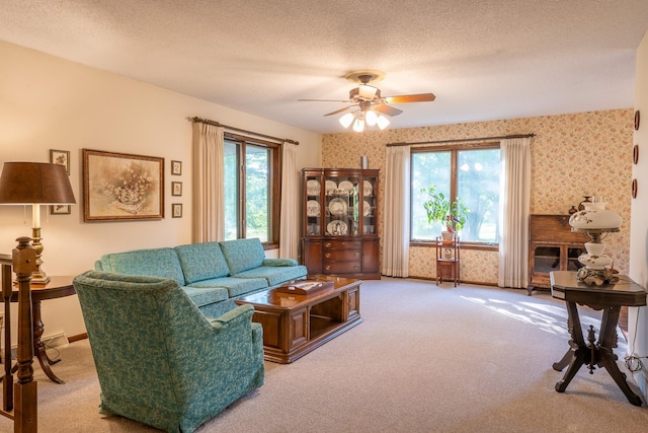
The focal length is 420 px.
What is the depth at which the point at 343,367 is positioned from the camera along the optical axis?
11.4 ft

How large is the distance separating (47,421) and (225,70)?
3289 mm

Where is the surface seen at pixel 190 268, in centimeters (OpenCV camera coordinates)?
(-148, 57, 468)

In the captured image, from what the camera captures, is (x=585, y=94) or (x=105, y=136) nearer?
(x=105, y=136)

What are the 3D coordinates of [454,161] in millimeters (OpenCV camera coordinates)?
(2226, -936, 7199)

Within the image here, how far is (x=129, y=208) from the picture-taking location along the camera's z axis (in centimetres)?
456

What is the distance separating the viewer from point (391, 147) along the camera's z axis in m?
7.60

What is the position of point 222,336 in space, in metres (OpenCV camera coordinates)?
(-0.63, 0.74, 2.60)

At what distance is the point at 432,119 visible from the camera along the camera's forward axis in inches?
265

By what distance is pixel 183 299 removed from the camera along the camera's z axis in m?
2.29

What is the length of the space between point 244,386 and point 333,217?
474 centimetres

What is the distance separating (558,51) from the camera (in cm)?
370

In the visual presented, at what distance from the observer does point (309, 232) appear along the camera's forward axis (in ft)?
24.1

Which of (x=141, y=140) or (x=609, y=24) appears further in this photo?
(x=141, y=140)

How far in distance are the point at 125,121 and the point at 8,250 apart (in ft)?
5.59

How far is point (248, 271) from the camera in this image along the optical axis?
17.8 feet

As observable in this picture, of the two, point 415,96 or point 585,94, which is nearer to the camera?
point 415,96

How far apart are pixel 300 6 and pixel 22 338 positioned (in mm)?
2575

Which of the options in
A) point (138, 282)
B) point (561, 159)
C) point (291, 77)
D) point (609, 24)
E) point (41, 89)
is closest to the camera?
point (138, 282)

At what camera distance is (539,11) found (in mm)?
2953

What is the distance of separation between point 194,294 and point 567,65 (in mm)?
4219

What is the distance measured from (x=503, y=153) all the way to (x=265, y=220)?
157 inches

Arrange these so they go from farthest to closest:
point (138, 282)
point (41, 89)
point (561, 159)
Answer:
1. point (561, 159)
2. point (41, 89)
3. point (138, 282)
